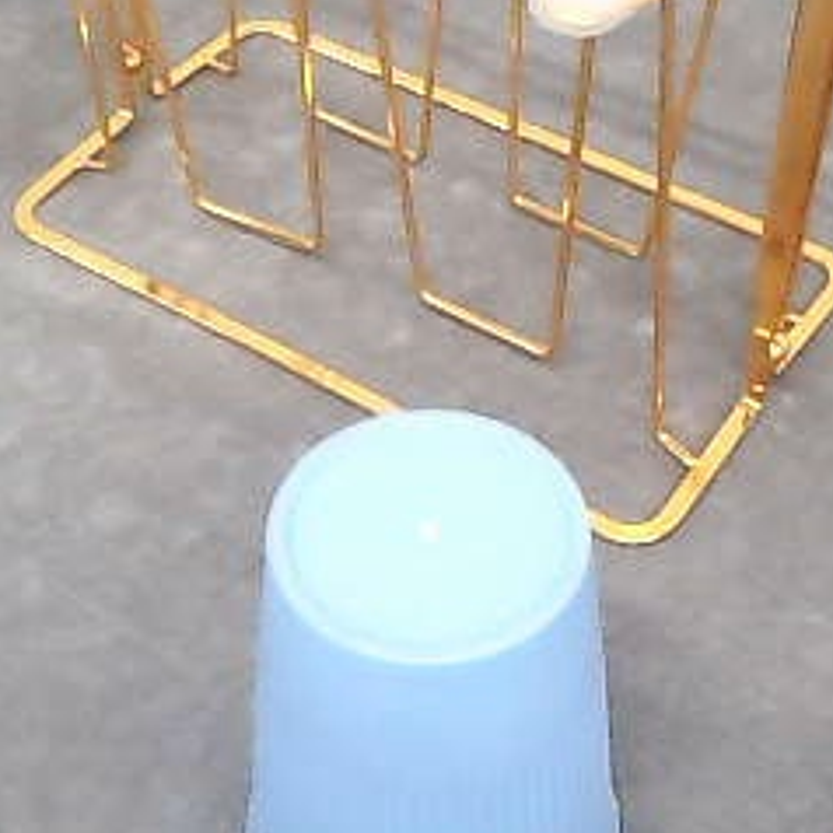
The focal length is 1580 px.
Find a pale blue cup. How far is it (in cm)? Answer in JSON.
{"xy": [435, 810], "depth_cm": 28.1}
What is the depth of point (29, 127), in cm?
51.1
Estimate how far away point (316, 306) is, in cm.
45.9
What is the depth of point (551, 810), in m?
0.297
